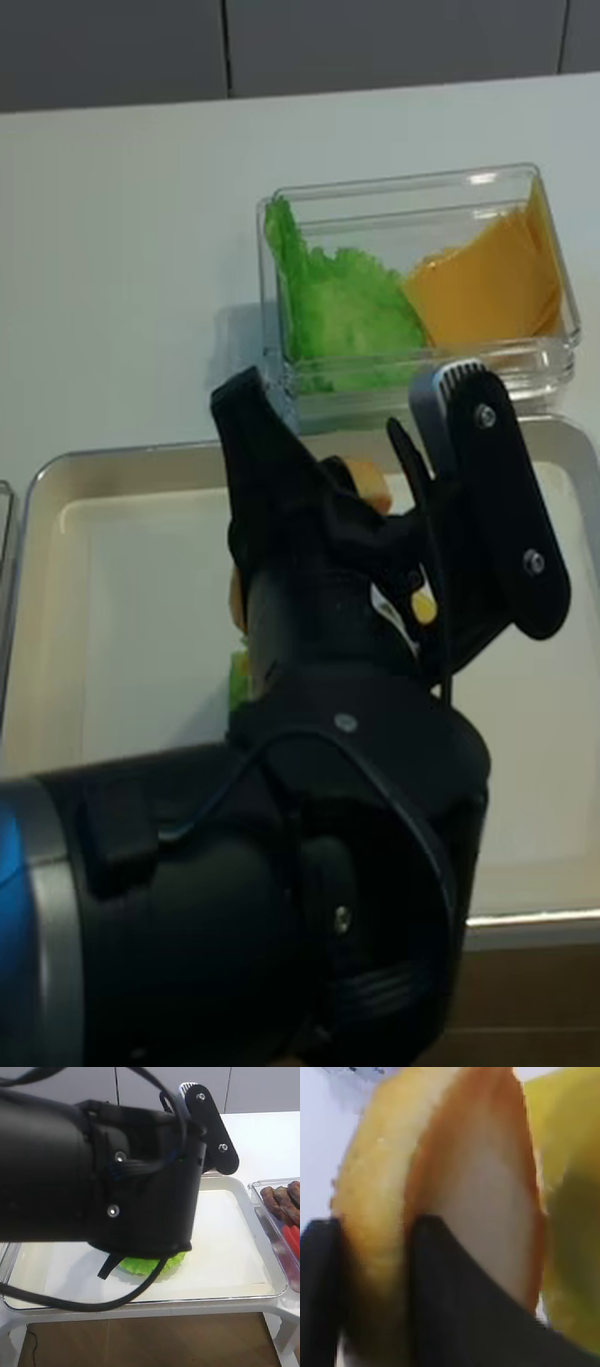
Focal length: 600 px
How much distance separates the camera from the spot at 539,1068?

11in

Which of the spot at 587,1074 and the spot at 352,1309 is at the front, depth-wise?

the spot at 352,1309

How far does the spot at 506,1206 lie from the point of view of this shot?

6in

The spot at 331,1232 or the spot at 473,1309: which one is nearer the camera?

the spot at 473,1309

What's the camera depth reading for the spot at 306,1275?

4in

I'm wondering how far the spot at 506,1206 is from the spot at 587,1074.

2in

